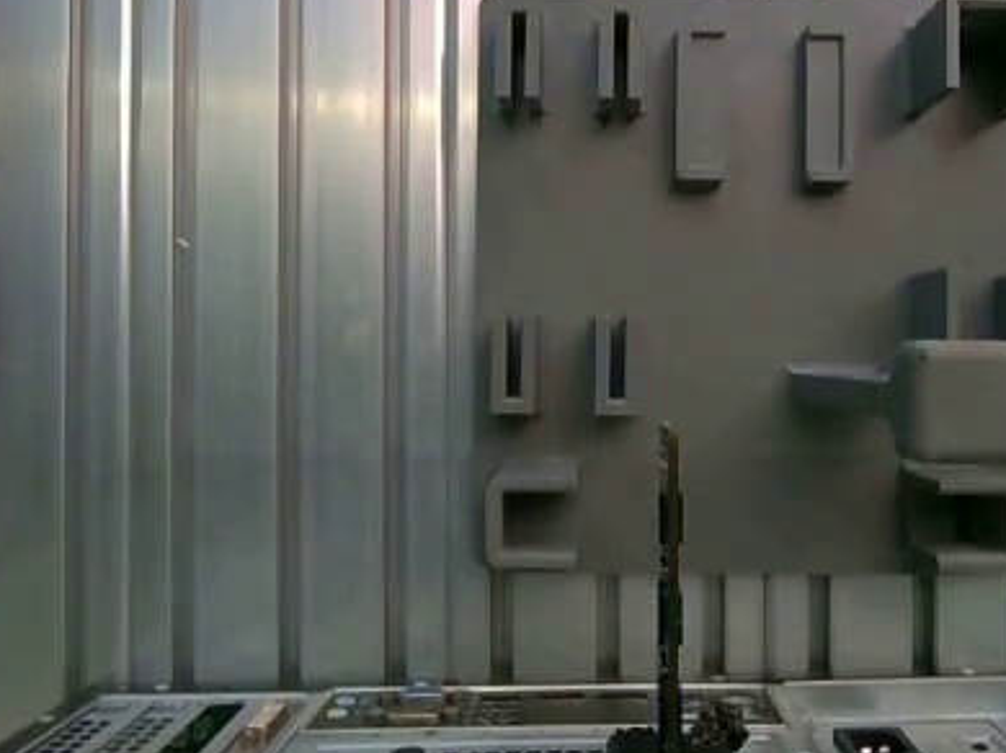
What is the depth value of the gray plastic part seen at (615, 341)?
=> 0.367m.
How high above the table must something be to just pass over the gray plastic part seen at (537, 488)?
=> 0.044m.
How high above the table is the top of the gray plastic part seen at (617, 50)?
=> 0.029m.
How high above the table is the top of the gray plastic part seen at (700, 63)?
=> 0.020m.
